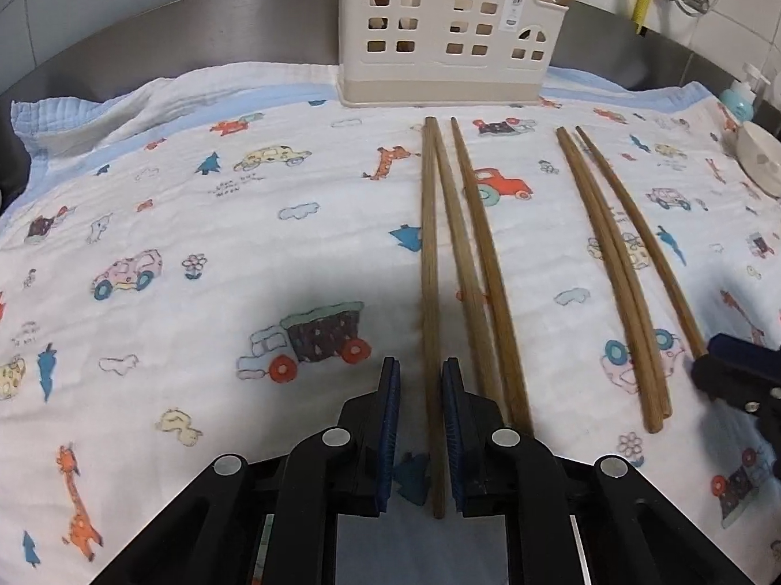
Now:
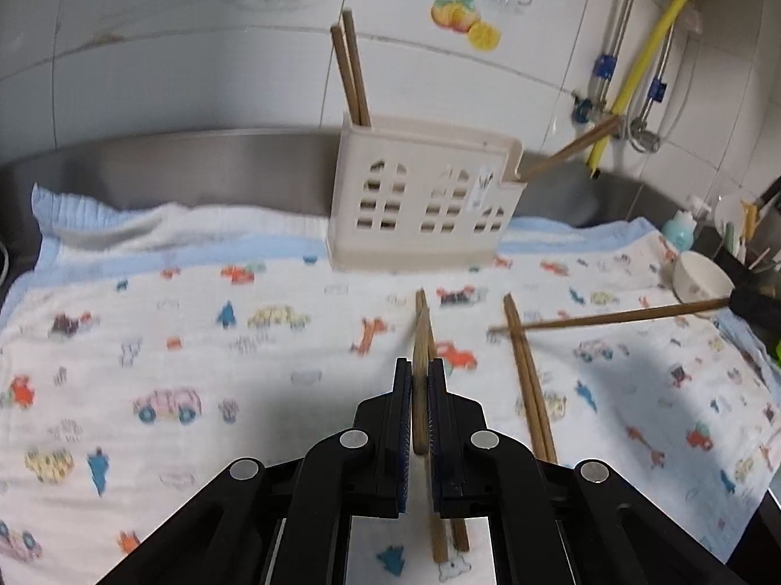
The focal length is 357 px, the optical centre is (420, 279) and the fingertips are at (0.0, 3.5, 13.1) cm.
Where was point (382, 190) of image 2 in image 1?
[392, 5]
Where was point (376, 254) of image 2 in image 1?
[394, 83]
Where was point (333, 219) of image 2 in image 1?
[341, 58]
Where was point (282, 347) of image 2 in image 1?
[272, 184]
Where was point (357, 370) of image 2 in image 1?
[369, 197]
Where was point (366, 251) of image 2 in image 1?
[382, 81]
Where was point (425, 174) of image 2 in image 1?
out of view
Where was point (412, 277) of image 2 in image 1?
[441, 109]
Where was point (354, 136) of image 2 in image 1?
out of view
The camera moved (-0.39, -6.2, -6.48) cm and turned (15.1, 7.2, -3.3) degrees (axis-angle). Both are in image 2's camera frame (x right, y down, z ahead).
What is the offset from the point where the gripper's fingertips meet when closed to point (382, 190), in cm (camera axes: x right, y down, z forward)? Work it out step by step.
In image 1: (392, 5)
Lens distortion: too large to triangulate
Depth ≈ 30.3 cm
Right of the camera ≈ -3.4 cm
Down from the camera ≈ -7.8 cm
Offset = (right, down, depth) - fingertips = (-3.4, -7.8, 30.3) - (0.0, 3.5, 13.1) = (-3.4, -11.3, 17.2) cm
Between the fingers? no
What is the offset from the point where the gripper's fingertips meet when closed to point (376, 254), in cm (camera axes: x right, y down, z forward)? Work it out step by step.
In image 1: (394, 83)
Lens distortion: too large to triangulate
Depth ≈ 34.6 cm
Right of the camera = (x - centre x) × depth / focal length = (376 - 420) × 34.6 / 357 = -4.3 cm
Down from the camera = (y - centre y) × depth / focal length = (254 - 279) × 34.6 / 357 = -2.4 cm
Offset = (right, down, depth) - fingertips = (-4.3, -2.4, 34.6) - (0.0, 3.5, 13.1) = (-4.3, -5.9, 21.5) cm
Between the fingers? no
